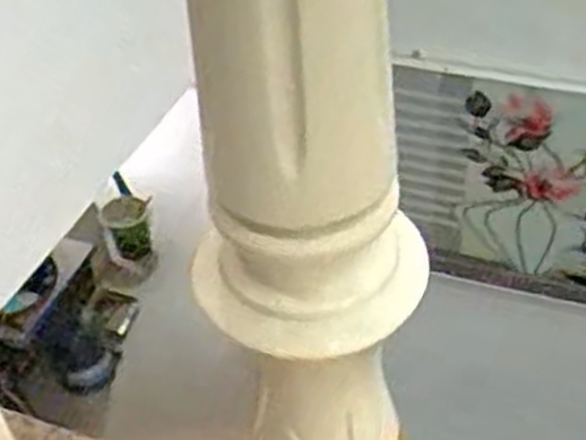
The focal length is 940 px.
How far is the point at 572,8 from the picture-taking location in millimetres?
1334

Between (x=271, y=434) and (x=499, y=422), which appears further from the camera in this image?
(x=499, y=422)

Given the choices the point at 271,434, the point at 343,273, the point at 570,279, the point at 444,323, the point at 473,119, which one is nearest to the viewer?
the point at 343,273

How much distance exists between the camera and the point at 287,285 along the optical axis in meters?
0.208

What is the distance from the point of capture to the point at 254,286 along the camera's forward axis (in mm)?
211

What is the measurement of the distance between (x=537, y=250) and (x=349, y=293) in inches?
62.11

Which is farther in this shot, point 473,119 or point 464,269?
point 464,269

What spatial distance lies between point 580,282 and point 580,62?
49.9 centimetres

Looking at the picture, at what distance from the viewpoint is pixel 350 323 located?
8.14 inches

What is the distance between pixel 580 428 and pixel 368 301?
1993mm

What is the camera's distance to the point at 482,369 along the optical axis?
1.993 meters

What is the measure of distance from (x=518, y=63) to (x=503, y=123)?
12.5 cm

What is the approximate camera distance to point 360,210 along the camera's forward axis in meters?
0.191

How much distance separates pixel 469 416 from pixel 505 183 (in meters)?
0.716

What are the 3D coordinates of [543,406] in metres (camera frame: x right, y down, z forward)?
(0.549, 0.409, 2.020)

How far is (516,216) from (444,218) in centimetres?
14.2

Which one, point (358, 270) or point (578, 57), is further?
point (578, 57)

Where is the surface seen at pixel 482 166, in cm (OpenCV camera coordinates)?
(33.0, -9.3, 161.5)

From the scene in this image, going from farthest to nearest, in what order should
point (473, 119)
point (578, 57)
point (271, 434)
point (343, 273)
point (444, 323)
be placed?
1. point (444, 323)
2. point (473, 119)
3. point (578, 57)
4. point (271, 434)
5. point (343, 273)

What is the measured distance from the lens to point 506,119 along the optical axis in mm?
1530

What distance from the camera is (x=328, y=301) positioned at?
0.678 ft

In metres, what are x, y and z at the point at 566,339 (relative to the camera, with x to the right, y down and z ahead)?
(0.550, 0.239, 1.846)

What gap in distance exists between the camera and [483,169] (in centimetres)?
161.7
